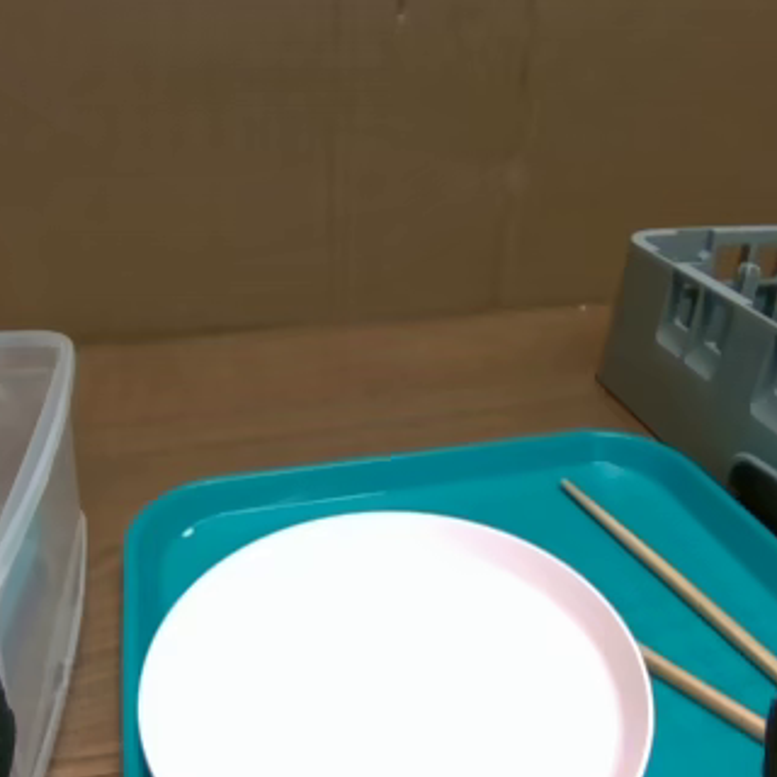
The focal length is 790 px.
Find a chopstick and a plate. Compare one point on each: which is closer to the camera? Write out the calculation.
Chopstick: pixel (722, 622), depth ≈ 34.4 cm
Plate: pixel (399, 712), depth ≈ 29.7 cm
Depths: 29.7 < 34.4
Closer to the camera: plate
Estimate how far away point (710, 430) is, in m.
0.44
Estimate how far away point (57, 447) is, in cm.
27.9
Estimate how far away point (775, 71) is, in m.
0.63
